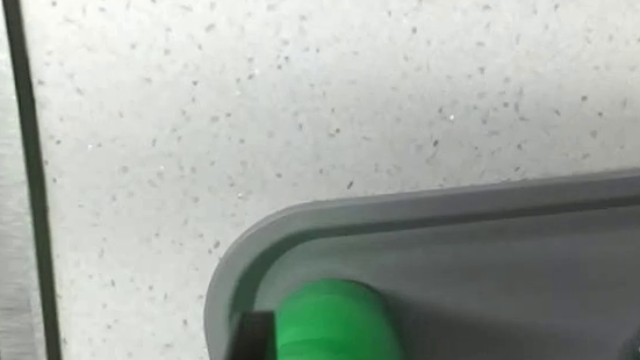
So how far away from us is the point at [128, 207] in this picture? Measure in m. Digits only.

0.374

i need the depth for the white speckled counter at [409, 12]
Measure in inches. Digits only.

13.4

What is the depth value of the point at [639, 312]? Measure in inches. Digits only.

14.5

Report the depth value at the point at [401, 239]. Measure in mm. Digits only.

365

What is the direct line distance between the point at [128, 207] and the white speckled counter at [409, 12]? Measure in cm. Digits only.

14.5

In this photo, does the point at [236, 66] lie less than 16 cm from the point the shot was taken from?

no

